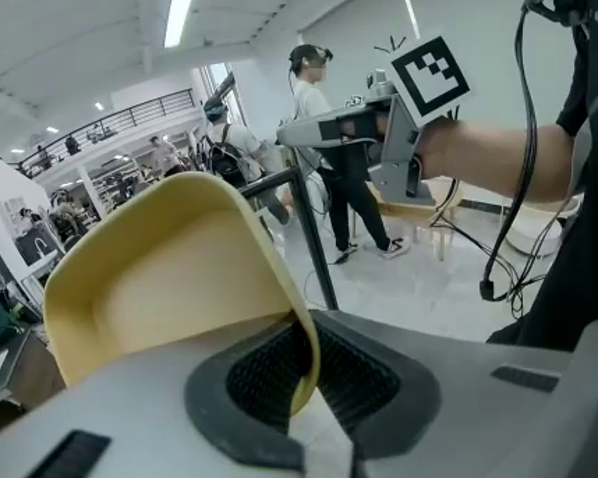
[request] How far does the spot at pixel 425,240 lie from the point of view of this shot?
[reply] 5.6 feet
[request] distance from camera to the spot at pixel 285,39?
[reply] 7.7 feet
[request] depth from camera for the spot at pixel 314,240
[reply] 2.7 feet
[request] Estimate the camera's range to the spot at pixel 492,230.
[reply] 4.8 feet
